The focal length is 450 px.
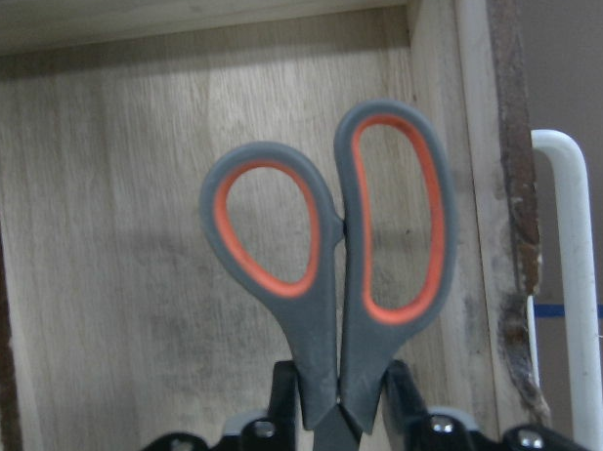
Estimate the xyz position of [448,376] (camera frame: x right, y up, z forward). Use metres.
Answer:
(0.073, -0.075, 0.224)

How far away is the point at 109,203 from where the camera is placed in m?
0.224

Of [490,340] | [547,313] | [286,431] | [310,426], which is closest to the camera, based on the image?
[286,431]

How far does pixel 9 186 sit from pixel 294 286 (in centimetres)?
16.9

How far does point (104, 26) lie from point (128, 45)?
17mm

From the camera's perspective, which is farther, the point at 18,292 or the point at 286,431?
the point at 18,292

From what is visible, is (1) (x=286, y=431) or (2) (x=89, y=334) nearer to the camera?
(1) (x=286, y=431)

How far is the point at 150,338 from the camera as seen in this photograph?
228 millimetres

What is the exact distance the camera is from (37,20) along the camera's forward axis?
187mm

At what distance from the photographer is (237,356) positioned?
0.228m

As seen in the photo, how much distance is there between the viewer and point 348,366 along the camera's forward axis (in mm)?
144

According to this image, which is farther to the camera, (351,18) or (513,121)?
(351,18)

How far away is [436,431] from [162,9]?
18.6 cm

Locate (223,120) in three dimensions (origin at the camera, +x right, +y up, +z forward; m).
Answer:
(-0.038, 0.051, 0.220)

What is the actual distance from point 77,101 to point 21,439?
0.149 m

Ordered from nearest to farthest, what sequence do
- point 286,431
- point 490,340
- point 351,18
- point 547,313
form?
point 286,431 → point 490,340 → point 351,18 → point 547,313

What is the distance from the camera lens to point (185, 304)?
22.7 cm

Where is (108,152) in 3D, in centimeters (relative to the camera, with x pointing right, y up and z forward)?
(-9.4, 3.6, 22.2)

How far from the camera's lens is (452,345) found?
21.1 cm

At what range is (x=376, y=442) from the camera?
0.231m

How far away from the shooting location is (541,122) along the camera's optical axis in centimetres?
31.7

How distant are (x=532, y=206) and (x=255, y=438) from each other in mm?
117

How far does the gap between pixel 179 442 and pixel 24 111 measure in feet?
0.623
